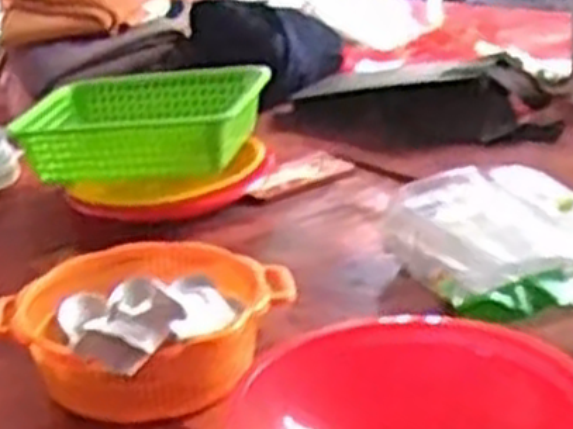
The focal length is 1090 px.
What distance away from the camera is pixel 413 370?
816mm

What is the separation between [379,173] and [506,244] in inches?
15.20

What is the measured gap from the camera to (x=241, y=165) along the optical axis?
1357 mm

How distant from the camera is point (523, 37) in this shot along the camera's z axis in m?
1.988

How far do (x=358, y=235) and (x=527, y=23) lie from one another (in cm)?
92.3

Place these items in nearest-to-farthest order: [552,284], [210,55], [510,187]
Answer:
[552,284] < [510,187] < [210,55]

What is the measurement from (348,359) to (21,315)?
1.061 ft

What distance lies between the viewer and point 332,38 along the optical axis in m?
1.730

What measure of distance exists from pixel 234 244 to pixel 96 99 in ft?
1.225

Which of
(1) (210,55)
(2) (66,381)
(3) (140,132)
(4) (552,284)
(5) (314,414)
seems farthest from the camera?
(1) (210,55)

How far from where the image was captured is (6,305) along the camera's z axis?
967mm

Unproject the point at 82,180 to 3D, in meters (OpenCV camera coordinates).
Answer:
(-0.257, -0.043, 1.367)

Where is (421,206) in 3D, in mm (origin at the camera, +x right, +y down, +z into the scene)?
(135, -8, 1110)

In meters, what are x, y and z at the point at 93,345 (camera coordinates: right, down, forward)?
(-0.154, 0.104, 0.861)

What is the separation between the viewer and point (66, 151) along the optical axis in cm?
143.1

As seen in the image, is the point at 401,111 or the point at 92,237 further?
the point at 401,111

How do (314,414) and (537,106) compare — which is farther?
(537,106)

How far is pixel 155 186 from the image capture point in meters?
1.352

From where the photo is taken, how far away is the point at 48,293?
3.322 feet

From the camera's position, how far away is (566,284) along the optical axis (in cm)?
103.3

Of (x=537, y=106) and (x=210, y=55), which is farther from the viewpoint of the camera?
(x=210, y=55)

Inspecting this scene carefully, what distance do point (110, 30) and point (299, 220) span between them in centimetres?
58.1

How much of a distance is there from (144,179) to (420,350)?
24.87 inches
